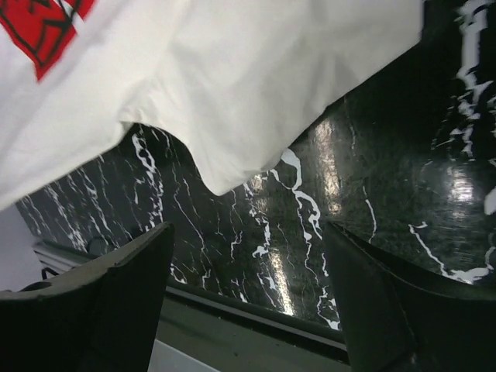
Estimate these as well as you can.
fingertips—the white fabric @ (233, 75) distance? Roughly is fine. 0.10 m.
